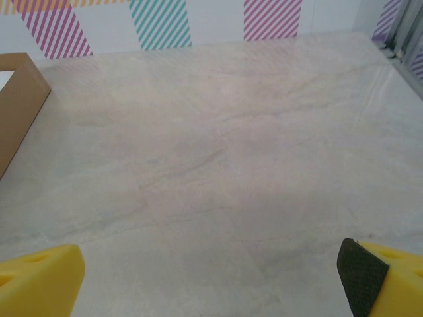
- Left or right of the gripper: the brown tray at [16, 99]?
- left
- I need the approach-axis distance from the fingertips to the brown tray at [16, 99].
- around 0.25 m
